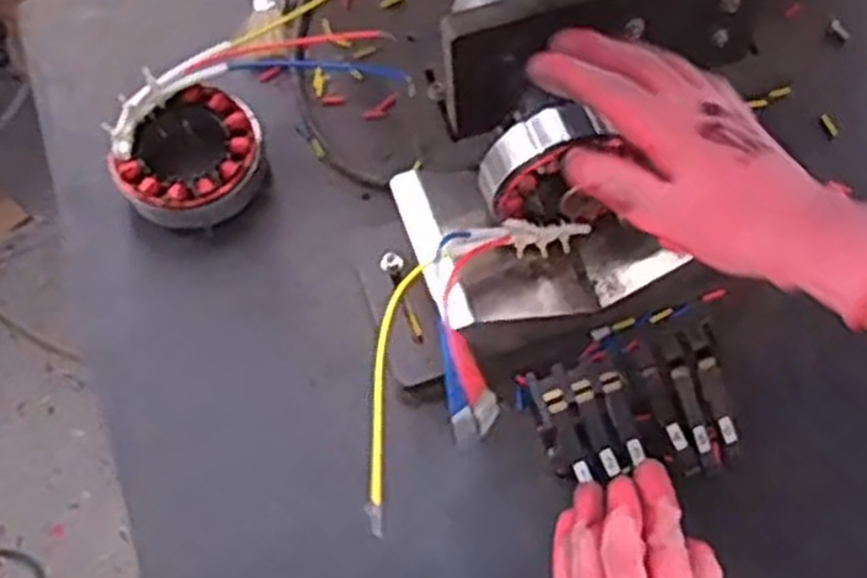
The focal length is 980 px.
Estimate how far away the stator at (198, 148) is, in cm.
59.9
